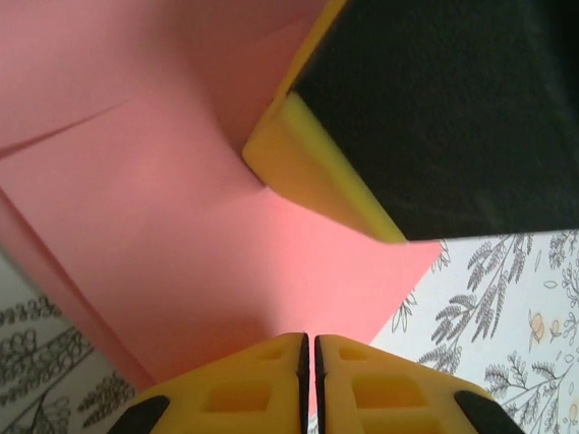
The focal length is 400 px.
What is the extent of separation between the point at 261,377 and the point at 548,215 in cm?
5.5

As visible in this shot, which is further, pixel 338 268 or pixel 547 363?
pixel 547 363

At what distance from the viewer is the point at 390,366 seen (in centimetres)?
7.2

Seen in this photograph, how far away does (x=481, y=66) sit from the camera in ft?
0.156

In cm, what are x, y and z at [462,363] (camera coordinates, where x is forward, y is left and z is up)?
(15.1, -6.7, -5.7)

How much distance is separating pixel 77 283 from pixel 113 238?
0.011m

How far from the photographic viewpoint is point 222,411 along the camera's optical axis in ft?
0.231

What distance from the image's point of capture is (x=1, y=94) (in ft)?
0.235

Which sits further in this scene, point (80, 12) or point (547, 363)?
point (547, 363)

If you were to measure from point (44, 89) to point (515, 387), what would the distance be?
0.204 meters

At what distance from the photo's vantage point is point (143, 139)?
85mm

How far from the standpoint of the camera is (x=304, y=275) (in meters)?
0.109

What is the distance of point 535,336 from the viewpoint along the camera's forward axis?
0.601 feet

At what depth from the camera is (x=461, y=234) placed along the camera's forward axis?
0.068 metres

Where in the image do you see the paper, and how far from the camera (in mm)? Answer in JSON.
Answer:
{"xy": [179, 237], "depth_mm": 90}

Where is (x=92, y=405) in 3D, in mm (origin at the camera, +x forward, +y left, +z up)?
(82, 40, -38)

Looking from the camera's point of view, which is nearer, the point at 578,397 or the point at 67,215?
the point at 67,215

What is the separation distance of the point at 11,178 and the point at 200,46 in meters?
0.048
